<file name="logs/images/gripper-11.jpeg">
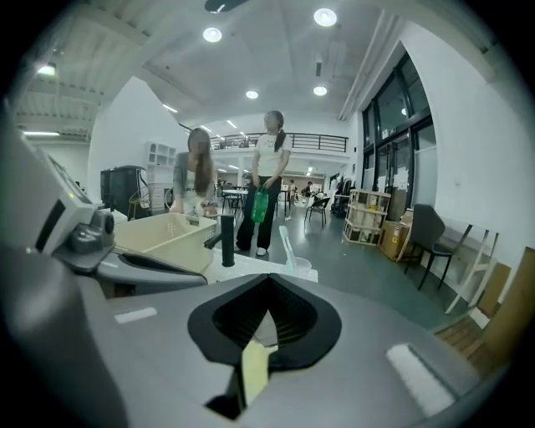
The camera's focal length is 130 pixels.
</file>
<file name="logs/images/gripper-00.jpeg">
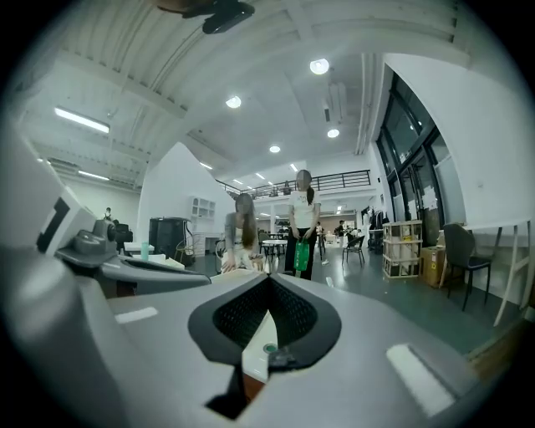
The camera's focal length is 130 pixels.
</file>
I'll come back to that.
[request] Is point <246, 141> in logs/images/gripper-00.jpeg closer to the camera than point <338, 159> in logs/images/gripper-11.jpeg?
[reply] nope
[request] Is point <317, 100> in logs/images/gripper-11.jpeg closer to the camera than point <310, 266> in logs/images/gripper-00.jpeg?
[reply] nope
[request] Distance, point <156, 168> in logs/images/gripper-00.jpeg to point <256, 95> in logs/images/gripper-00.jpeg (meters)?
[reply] 3.9 m
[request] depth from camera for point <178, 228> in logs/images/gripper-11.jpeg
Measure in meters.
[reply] 0.4 m
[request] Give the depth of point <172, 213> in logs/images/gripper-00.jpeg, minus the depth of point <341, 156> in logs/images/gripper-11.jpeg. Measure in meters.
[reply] -1.8 m
